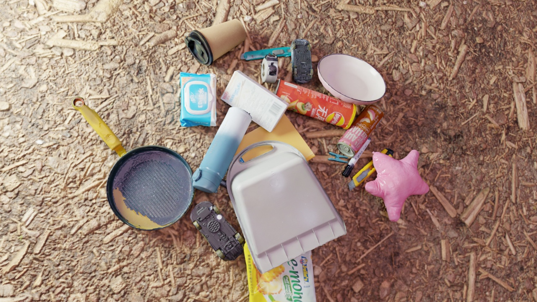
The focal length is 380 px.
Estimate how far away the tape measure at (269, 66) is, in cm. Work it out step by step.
Edges: (270, 53), (269, 83)
Actual span across the view ≈ 7.7 cm
Apparent span = √((270 − 269)² + (83 − 53)²) = 30 px
Depth = focal length × actual span ÷ apparent span = 380 × 7.7 ÷ 30 = 97.5 cm
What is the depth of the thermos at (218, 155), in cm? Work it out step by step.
Edges: (242, 109), (200, 190)
Actual span across the view ≈ 21.9 cm
Apparent span = √((242 − 200)² + (190 − 109)²) = 91 px
Depth = focal length × actual span ÷ apparent span = 380 × 21.9 ÷ 91 = 91.5 cm
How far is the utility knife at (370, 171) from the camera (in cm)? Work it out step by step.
Edges: (348, 188), (392, 150)
Actual span across the view ≈ 15.6 cm
Apparent span = √((392 − 348)² + (188 − 150)²) = 58 px
Depth = focal length × actual span ÷ apparent span = 380 × 15.6 ÷ 58 = 102.2 cm
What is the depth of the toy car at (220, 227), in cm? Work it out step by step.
Edges: (195, 206), (238, 256)
Actual span across the view ≈ 15.6 cm
Apparent span = √((238 − 195)² + (256 − 206)²) = 66 px
Depth = focal length × actual span ÷ apparent span = 380 × 15.6 ÷ 66 = 89.8 cm
